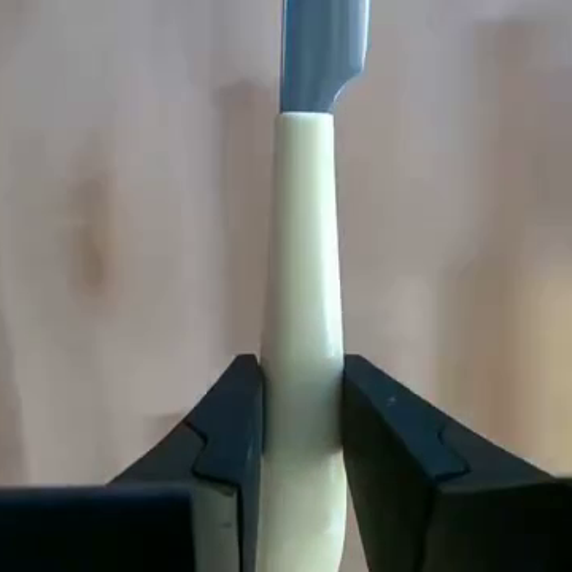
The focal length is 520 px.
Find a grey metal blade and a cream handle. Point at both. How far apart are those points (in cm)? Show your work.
Grey metal blade: pixel (324, 38), depth ≈ 9.4 cm
Cream handle: pixel (304, 239), depth ≈ 9.4 cm
Offset across the image ≈ 3.7 cm
Depth offset = 9.4 - 9.4 = 0.0 cm
Straight-line distance = √(offset across the image² + depth offset²) = √(3.7² + 0.0²) = 3.7 cm
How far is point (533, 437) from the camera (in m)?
0.276
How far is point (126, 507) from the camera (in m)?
0.035
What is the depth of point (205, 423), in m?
0.073
